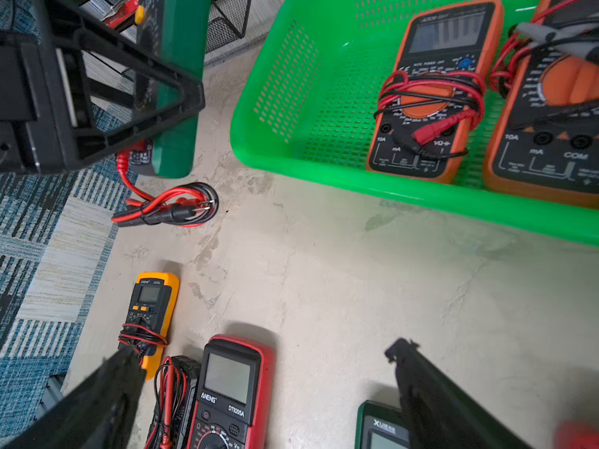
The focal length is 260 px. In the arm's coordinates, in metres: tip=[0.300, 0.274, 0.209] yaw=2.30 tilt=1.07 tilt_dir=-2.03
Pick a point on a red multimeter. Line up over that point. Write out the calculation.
Red multimeter: pixel (229, 418)
Spot straight below the gripper: (389, 364)
Error right in the picture ≈ -0.159 m
Error up in the picture ≈ -0.047 m
Picture right, in the arm's axes = (cos(yaw), sin(yaw)) = (cos(2.30), sin(2.30)) = (-0.666, 0.746)
Picture up, in the arm's axes = (-sin(yaw), cos(yaw)) = (-0.746, -0.666)
Move = error right × picture right + error up × picture up = -0.159 × (-0.666, 0.746) + (-0.047) × (-0.746, -0.666) = (0.141, -0.087) m
Target = tip + move = (0.300, 0.274) + (0.141, -0.087) = (0.441, 0.187) m
Length of the move = √(0.141² + (-0.087)²) = 0.166 m
Already lined up (within 0.02 m)? 0.166 ≥ 0.02, so no
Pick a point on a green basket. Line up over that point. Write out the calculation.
Green basket: pixel (303, 123)
Spot straight below the gripper: (389, 364)
Error right in the picture ≈ -0.053 m
Error up in the picture ≈ 0.280 m
Picture right, in the arm's axes = (cos(yaw), sin(yaw)) = (cos(2.30), sin(2.30)) = (-0.666, 0.746)
Picture up, in the arm's axes = (-sin(yaw), cos(yaw)) = (-0.746, -0.666)
Move = error right × picture right + error up × picture up = -0.053 × (-0.666, 0.746) + 0.280 × (-0.746, -0.666) = (-0.174, -0.226) m
Target = tip + move = (0.300, 0.274) + (-0.174, -0.226) = (0.126, 0.048) m
Length of the move = √((-0.174)² + (-0.226)²) = 0.285 m
Already lined up (within 0.02 m)? 0.285 ≥ 0.02, so no
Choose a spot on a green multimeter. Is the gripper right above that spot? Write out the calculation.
Green multimeter: pixel (381, 425)
Spot straight below the gripper: (389, 364)
Error right in the picture ≈ -0.008 m
Error up in the picture ≈ -0.038 m
Picture right, in the arm's axes = (cos(yaw), sin(yaw)) = (cos(2.30), sin(2.30)) = (-0.666, 0.746)
Picture up, in the arm's axes = (-sin(yaw), cos(yaw)) = (-0.746, -0.666)
Move = error right × picture right + error up × picture up = -0.008 × (-0.666, 0.746) + (-0.038) × (-0.746, -0.666) = (0.034, 0.019) m
Target = tip + move = (0.300, 0.274) + (0.034, 0.019) = (0.334, 0.293) m
Length of the move = √(0.034² + 0.019²) = 0.039 m
Lined up (within 0.02 m)? 0.039 ≥ 0.02, so no
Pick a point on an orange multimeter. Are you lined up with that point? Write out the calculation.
Orange multimeter: pixel (448, 45)
Spot straight below the gripper: (389, 364)
Error right in the picture ≈ 0.117 m
Error up in the picture ≈ 0.248 m
Picture right, in the arm's axes = (cos(yaw), sin(yaw)) = (cos(2.30), sin(2.30)) = (-0.666, 0.746)
Picture up, in the arm's axes = (-sin(yaw), cos(yaw)) = (-0.746, -0.666)
Move = error right × picture right + error up × picture up = 0.117 × (-0.666, 0.746) + 0.248 × (-0.746, -0.666) = (-0.263, -0.078) m
Target = tip + move = (0.300, 0.274) + (-0.263, -0.078) = (0.037, 0.196) m
Length of the move = √((-0.263)² + (-0.078)²) = 0.274 m
Lined up (within 0.02 m)? 0.274 ≥ 0.02, so no
